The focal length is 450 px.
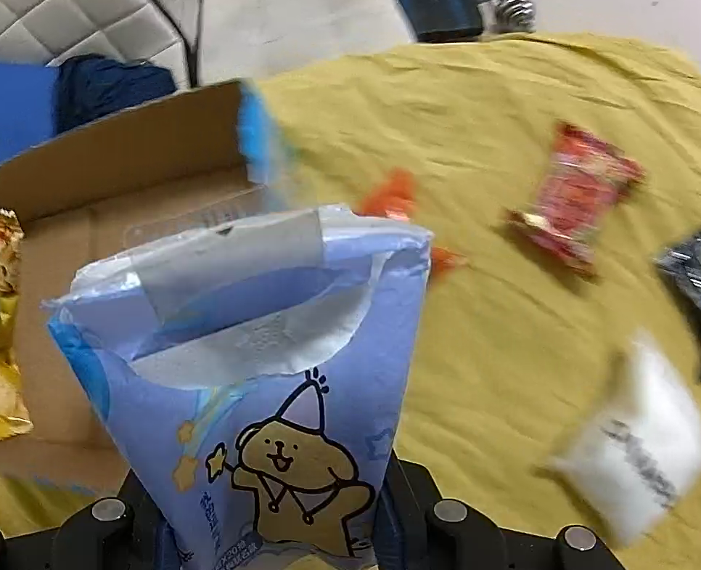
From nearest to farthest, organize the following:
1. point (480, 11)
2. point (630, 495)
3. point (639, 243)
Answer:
point (630, 495)
point (639, 243)
point (480, 11)

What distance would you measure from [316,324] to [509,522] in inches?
12.04

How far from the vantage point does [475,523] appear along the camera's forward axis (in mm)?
76

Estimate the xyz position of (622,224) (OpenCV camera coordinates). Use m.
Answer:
(0.225, -0.051, 0.316)

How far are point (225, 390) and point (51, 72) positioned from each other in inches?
38.88

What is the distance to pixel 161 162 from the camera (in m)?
0.334

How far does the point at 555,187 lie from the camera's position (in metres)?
0.321

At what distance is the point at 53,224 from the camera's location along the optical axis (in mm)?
389

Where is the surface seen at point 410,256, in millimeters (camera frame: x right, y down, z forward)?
(11, -5, 78)

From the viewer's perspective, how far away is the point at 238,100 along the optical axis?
273 mm

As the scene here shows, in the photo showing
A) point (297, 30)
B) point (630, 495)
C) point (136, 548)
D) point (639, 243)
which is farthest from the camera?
point (297, 30)

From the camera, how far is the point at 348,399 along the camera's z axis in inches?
3.19

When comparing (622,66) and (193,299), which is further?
(622,66)

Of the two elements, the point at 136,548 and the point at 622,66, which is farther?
the point at 622,66

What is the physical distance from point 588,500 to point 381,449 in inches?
11.53

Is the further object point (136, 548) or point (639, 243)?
point (639, 243)

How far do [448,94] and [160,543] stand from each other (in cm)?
38.3

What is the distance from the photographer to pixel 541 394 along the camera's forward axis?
30.6cm

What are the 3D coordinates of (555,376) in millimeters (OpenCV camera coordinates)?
(157, 65, 307)

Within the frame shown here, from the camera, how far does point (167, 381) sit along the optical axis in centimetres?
7.0

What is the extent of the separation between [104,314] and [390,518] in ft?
0.221

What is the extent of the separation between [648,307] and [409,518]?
31.8 centimetres

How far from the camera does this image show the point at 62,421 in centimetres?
34.9
